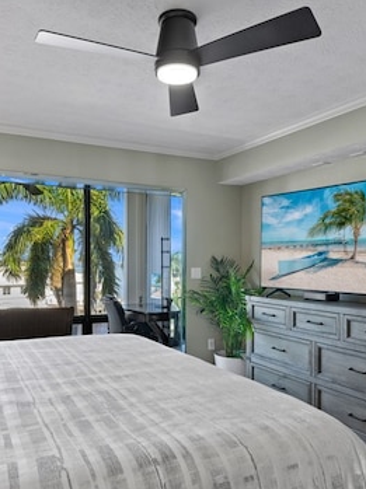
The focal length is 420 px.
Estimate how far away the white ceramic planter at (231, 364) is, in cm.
437.1
